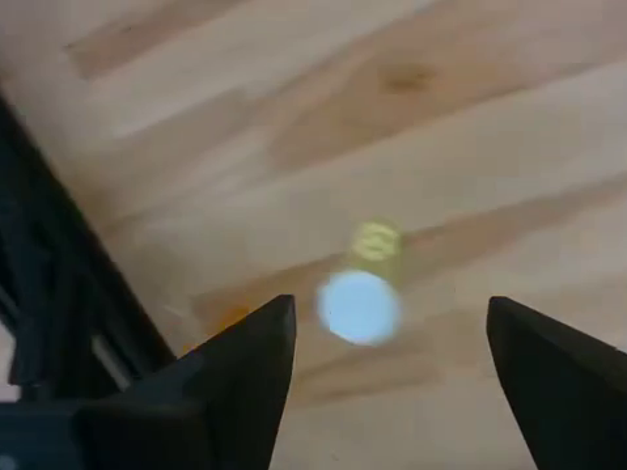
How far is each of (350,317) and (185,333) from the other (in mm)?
142

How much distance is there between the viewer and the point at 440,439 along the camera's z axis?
0.243 m

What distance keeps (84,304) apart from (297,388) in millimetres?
125

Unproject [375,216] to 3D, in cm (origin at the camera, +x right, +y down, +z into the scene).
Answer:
(2.9, -0.8, 19.6)

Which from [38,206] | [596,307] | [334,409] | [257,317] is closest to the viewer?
[257,317]

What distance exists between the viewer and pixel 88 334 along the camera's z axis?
230mm

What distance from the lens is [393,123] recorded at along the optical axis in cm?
17.6

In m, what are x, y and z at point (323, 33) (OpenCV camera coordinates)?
(0.004, -0.080, 0.169)

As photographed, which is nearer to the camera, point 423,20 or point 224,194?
point 423,20

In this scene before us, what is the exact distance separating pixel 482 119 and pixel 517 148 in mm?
19

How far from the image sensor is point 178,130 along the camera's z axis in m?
0.202

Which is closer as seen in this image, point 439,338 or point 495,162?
point 495,162

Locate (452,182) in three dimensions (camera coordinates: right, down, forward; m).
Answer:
(0.061, -0.023, 0.180)

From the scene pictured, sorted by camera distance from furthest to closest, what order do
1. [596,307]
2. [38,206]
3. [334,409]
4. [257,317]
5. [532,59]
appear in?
[334,409], [38,206], [596,307], [532,59], [257,317]

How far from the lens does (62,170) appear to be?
228 millimetres

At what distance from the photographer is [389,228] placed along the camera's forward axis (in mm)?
196

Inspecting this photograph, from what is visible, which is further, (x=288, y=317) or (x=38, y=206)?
(x=38, y=206)

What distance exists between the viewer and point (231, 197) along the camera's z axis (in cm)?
21.0

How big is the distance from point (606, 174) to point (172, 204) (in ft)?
0.655

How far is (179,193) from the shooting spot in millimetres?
217

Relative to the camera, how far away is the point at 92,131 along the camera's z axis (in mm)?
214

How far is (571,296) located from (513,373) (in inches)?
5.00

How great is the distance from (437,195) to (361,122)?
4.6 centimetres
